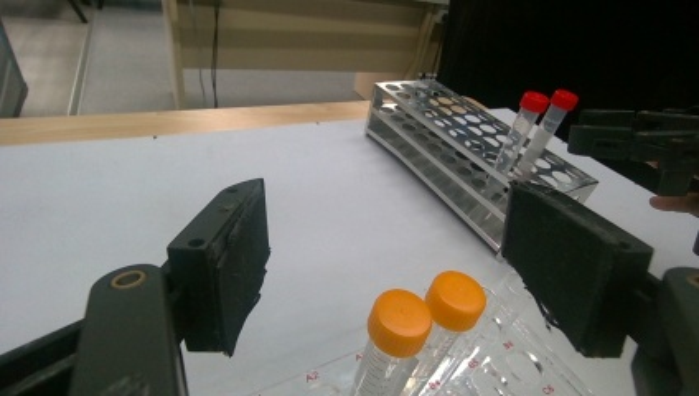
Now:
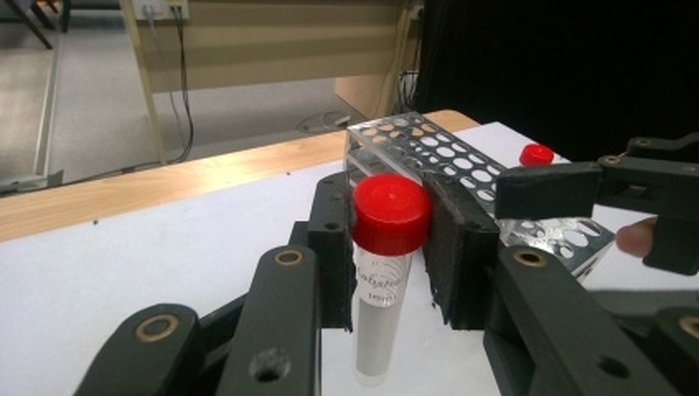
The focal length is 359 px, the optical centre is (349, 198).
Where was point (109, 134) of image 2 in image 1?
[135, 106]
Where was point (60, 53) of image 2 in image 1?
[94, 28]
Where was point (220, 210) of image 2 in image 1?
[259, 142]
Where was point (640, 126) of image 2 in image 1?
hidden
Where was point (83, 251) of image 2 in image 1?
[146, 155]
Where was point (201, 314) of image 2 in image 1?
hidden
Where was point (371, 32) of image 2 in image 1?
[396, 31]
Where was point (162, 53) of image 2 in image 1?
[197, 31]
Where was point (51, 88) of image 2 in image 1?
[84, 59]
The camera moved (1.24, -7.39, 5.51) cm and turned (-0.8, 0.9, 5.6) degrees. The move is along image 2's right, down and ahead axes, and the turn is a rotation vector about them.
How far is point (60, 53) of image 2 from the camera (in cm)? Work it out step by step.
In image 1: (94, 28)
Lens distortion: small
Corrected for the turn = (94, 28) rotated by (0.8, -0.9, -5.6) degrees = (68, 46)
Disparity in x = 68 - 60 = 8 px, too small to triangulate
Depth ≈ 259.7 cm
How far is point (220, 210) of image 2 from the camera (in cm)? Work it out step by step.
In image 1: (259, 142)
Lens distortion: small
Corrected for the turn = (259, 142) rotated by (0.8, -0.9, -5.6) degrees = (247, 146)
Disparity in y = 146 - 210 = -64 px
Pixels from centre = 146 - 198 = -52 px
Depth = (focal length × move down - pixels from centre × move ahead) / disparity = (359 × (-7.39) - (-52) × 5.51) / (-64) = (-2653.01 - (-286.52)) / (-64) = -2366.49 / (-64) = 37.0 cm
